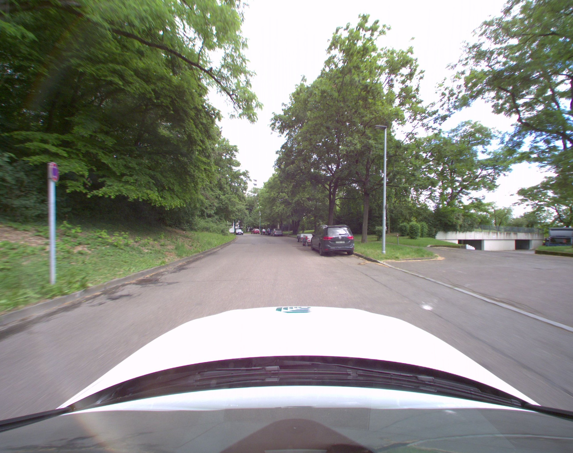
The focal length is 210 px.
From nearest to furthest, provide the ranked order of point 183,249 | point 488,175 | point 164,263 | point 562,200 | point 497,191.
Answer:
1. point 164,263
2. point 183,249
3. point 562,200
4. point 488,175
5. point 497,191

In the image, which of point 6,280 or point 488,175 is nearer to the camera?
point 6,280

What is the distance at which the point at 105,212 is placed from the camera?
11.4m

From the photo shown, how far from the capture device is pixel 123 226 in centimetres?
1182

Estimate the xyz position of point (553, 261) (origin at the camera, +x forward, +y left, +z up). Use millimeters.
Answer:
(8693, -10675, -1461)

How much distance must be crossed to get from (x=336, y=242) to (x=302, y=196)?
2090 cm

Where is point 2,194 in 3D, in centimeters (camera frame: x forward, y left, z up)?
(640, 859, 92)

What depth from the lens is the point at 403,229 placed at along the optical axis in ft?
91.4

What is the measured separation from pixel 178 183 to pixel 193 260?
4.85 meters

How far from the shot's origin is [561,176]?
40.1ft

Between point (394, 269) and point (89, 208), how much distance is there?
15.3 meters

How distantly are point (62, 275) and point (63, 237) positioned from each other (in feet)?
9.13

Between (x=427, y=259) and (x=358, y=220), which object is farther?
(x=358, y=220)

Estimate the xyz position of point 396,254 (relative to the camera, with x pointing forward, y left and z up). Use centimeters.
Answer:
(960, -474, -129)

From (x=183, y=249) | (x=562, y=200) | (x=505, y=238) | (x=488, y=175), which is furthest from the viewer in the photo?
(x=505, y=238)

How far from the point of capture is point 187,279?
6.52 metres

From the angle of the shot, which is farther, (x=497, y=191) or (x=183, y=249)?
(x=497, y=191)

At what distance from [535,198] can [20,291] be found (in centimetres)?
3072

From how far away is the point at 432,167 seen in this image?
12.8 meters

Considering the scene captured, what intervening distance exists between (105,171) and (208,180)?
630cm

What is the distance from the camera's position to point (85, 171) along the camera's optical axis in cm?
781

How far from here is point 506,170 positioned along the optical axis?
27.3 metres

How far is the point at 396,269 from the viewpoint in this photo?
7211 mm
